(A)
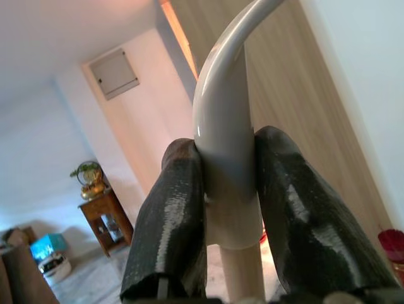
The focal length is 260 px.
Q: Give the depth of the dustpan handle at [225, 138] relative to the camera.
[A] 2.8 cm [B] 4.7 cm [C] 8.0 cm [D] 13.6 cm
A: C
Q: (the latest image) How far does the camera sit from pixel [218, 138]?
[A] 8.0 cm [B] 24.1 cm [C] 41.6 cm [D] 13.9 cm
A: A
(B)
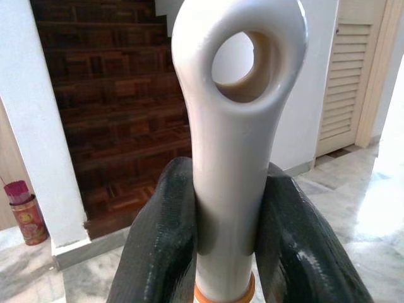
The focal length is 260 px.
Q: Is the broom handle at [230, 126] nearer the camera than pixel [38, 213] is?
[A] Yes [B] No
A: A
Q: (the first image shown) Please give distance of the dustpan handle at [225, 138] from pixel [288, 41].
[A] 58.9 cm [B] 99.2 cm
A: B
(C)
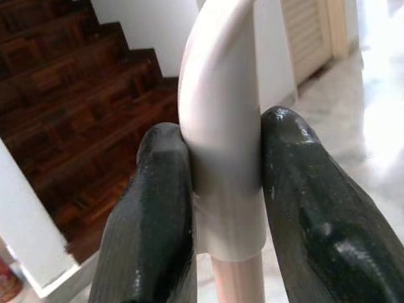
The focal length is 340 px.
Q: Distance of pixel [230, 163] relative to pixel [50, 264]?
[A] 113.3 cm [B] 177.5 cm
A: A
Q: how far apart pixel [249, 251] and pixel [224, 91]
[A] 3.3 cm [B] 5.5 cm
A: B
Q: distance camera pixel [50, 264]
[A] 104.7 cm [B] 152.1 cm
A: A
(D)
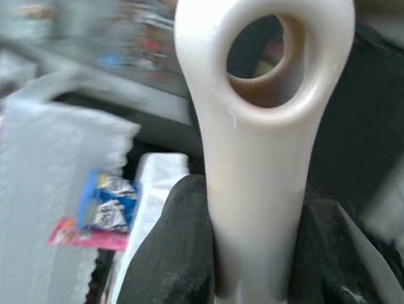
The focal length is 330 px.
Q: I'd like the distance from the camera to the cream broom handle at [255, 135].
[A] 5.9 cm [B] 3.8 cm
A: A
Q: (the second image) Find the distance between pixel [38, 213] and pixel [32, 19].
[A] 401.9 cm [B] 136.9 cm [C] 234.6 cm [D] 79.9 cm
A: D
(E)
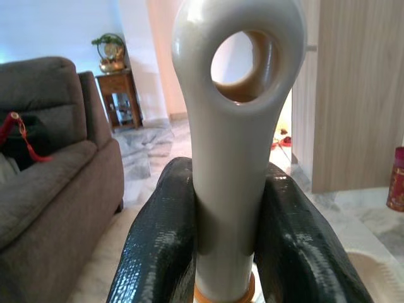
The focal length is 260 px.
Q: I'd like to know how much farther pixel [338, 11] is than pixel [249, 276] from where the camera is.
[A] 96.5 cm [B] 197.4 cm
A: A
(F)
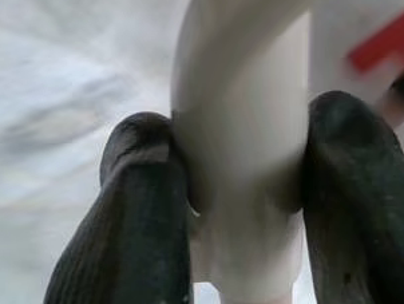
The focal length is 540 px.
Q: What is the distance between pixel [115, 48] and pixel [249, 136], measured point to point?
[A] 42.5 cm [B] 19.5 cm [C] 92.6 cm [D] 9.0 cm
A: C
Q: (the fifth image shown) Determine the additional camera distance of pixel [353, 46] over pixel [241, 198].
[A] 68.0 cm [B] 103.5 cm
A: B
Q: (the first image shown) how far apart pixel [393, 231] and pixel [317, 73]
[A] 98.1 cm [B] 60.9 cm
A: B
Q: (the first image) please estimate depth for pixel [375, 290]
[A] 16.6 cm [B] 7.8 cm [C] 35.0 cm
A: B
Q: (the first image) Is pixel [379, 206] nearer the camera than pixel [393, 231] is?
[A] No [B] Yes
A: A
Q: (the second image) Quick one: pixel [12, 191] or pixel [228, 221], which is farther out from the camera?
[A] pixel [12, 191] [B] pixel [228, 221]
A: A
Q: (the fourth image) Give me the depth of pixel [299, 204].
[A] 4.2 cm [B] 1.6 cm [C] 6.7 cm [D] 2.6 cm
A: C
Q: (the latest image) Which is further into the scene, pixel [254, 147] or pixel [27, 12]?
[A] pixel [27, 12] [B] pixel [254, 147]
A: A
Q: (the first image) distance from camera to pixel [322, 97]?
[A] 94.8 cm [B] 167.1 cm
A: A
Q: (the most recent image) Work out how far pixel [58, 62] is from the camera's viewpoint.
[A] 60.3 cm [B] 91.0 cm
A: B
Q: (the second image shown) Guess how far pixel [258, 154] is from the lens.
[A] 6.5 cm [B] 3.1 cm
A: A
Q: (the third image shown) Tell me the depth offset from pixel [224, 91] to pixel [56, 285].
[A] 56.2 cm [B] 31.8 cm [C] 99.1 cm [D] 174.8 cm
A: C
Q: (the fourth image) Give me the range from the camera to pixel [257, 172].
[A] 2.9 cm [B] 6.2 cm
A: B
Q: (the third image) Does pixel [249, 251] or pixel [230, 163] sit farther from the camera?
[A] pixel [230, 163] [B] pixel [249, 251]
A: B
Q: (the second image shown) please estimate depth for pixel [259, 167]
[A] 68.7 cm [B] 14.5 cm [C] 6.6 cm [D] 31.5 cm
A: C
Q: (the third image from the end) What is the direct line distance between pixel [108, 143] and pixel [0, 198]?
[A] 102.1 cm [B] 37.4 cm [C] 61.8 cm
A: B
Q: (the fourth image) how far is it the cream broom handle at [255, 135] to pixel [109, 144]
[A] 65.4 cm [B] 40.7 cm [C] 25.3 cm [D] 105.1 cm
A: D
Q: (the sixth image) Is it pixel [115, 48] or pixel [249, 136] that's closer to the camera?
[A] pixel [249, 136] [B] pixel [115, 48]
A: A
